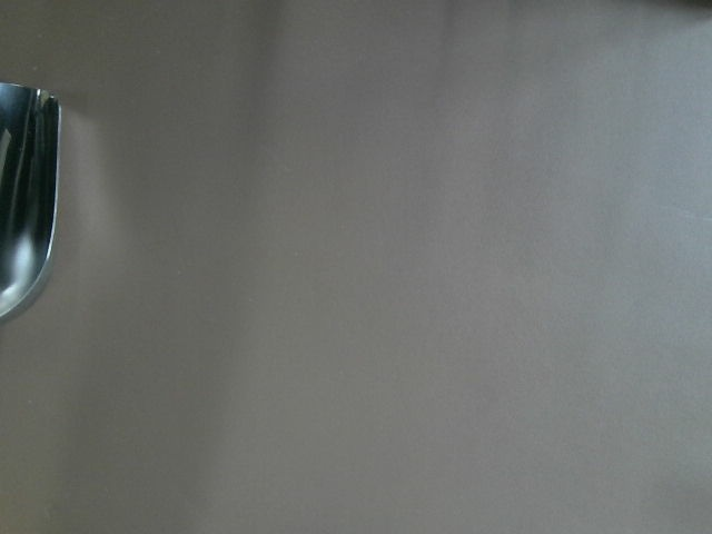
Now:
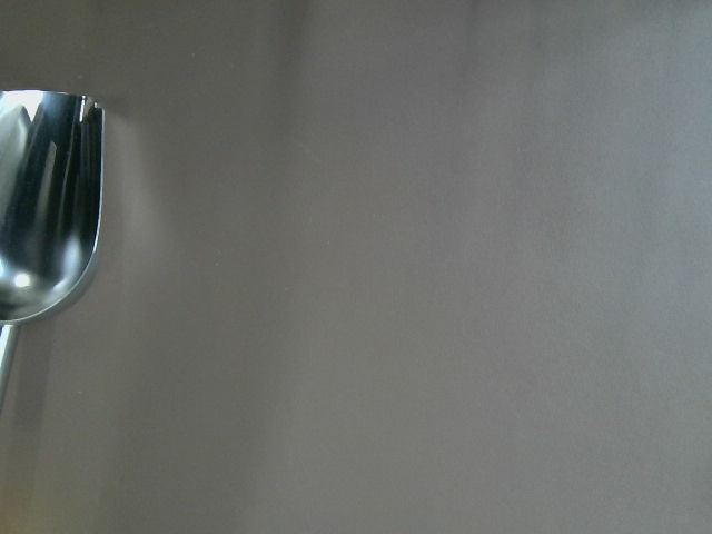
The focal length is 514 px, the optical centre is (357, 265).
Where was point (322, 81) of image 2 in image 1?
[293, 87]
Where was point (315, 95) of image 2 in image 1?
[286, 101]
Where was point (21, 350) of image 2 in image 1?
out of view
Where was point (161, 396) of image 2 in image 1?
[117, 407]
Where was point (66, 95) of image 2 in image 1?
[19, 87]
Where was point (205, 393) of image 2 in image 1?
[163, 404]
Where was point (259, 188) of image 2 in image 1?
[225, 195]
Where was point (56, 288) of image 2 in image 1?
[5, 294]
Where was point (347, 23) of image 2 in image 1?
[321, 29]
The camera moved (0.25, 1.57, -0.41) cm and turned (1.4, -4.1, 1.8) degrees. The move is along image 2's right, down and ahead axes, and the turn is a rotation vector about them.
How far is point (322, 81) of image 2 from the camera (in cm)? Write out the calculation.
Same point in image 1: (293, 87)
Lens distortion: small
With the camera's turn undone = (293, 87) rotated by (-1.4, 4.1, -1.8) degrees = (325, 104)
Shift in y = 104 − 81 = 23 px
Pixels from centre = 104 − 265 = -161 px
Depth = (focal length × move down − pixels from centre × move ahead) / shift = (514 × 1.57 − (-161) × (-0.41)) / 23 = (806.98 − 66.01) / 23 = 740.97 / 23 = 32.2 cm
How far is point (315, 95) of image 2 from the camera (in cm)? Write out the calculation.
Same point in image 1: (286, 101)
Lens distortion: small
With the camera's turn undone = (286, 101) rotated by (-1.4, 4.1, -1.8) degrees = (319, 118)
Shift in y = 118 − 95 = 23 px
Pixels from centre = 118 − 265 = -147 px
Depth = (focal length × move down − pixels from centre × move ahead) / shift = (514 × 1.57 − (-147) × (-0.41)) / 23 = (806.98 − 60.27) / 23 = 746.71 / 23 = 32.5 cm
